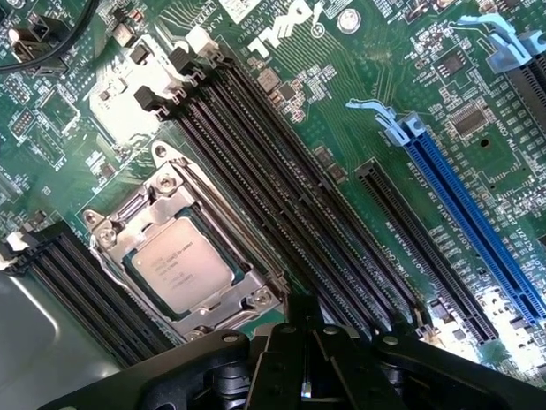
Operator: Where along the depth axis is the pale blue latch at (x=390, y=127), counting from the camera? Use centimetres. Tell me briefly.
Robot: Looking through the camera, the pale blue latch at (x=390, y=127) is about 12.0 centimetres away.
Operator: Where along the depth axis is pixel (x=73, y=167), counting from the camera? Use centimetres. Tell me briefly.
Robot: Looking through the camera, pixel (x=73, y=167) is about 17.2 centimetres away.
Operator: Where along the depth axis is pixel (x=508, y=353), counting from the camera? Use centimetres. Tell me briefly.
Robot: Looking through the camera, pixel (x=508, y=353) is about 15.3 centimetres away.
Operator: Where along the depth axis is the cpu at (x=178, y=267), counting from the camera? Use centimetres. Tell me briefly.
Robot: Looking through the camera, the cpu at (x=178, y=267) is about 16.7 centimetres away.
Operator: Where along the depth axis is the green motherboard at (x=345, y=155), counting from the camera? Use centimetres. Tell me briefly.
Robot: Looking through the camera, the green motherboard at (x=345, y=155) is about 14.2 centimetres away.
